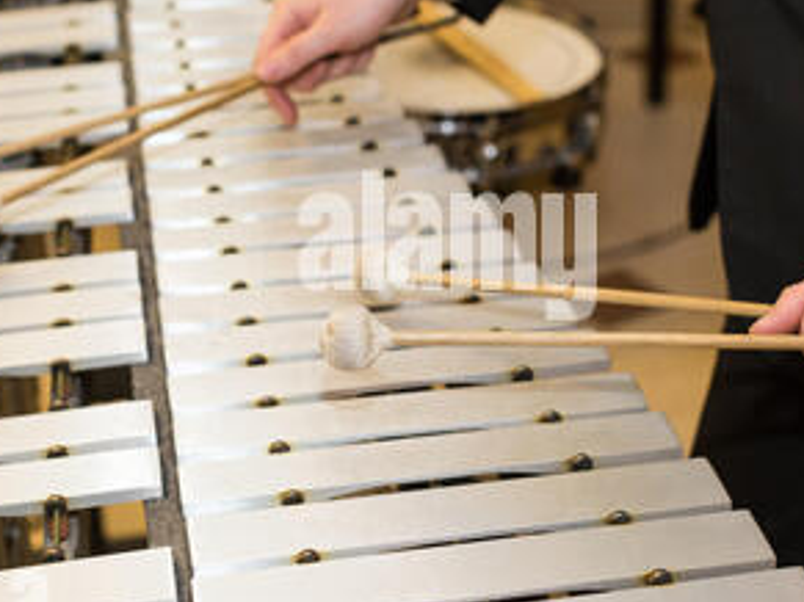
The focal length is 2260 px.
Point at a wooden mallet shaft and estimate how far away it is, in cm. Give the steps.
Location: (595, 294)
Opposite edges: (410, 277), (769, 310)
Size in the image = sqrt((769 - 410)^2 + (310 - 277)^2) = 361 px
True size ≈ 19.5 cm
Depth = focal length * true size / size in the image = 2260 * 19.5 / 361 = 122.1 cm
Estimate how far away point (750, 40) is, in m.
1.462
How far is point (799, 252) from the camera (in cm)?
147.5
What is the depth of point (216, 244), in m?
1.466
